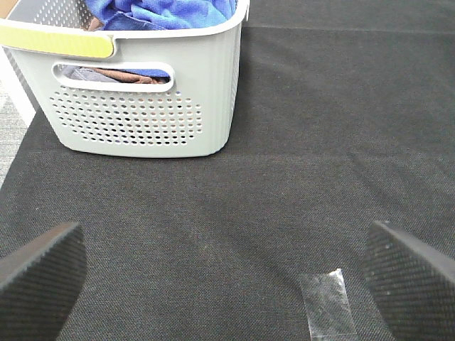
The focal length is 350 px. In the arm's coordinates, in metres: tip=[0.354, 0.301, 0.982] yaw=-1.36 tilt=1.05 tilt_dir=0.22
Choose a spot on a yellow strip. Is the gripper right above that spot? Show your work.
Yellow strip: at (57, 42)
Where the gripper would land: below the image
Gap right in the image ≈ -0.151 m
Gap up in the image ≈ 0.229 m
Image right, in the arm's axes = (cos(yaw), sin(yaw)) = (cos(-1.36), sin(-1.36)) = (0.209, -0.978)
Image up, in the arm's axes = (-sin(yaw), cos(yaw)) = (0.978, 0.209)
Move = gap right · image right + gap up · image up = -0.151 · (0.209, -0.978) + 0.229 · (0.978, 0.209) = (0.192, 0.196) m
New position = tip + move = (0.354, 0.301) + (0.192, 0.196) = (0.546, 0.497) m
Length of the move = √(0.192² + 0.196²) = 0.274 m
Lined up (within 0.02 m)? 0.274 ≥ 0.02, so no
